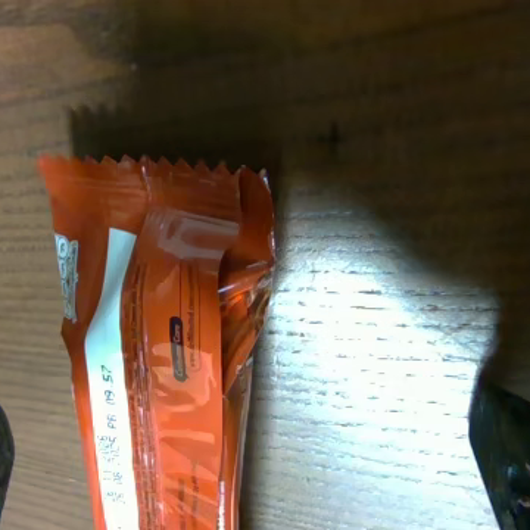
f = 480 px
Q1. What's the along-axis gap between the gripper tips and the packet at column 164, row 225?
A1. roughly 0.7 cm

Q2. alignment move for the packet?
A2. 1.1 cm left; 4.2 cm up

